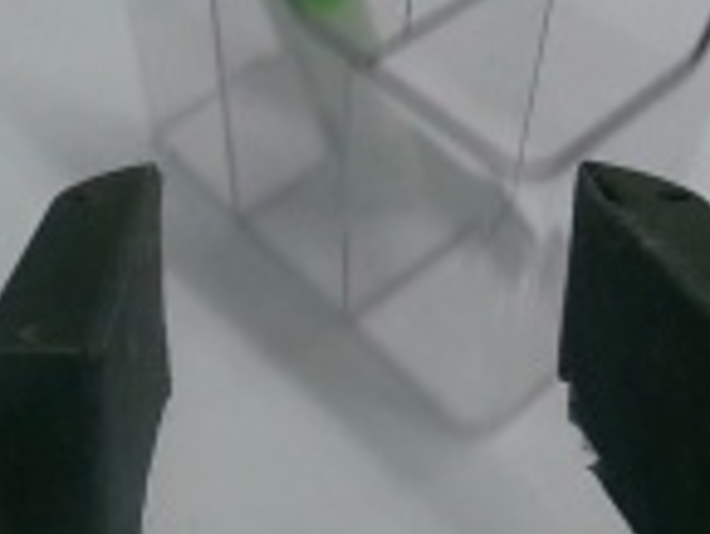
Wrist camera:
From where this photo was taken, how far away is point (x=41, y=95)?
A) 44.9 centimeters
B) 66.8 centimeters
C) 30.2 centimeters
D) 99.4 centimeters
C)
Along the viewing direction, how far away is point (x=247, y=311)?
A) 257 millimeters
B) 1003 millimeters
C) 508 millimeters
A)
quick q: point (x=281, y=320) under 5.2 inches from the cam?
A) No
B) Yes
A)
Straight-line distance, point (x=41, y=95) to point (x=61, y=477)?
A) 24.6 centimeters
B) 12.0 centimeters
A)
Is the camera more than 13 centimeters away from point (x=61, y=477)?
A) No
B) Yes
A)
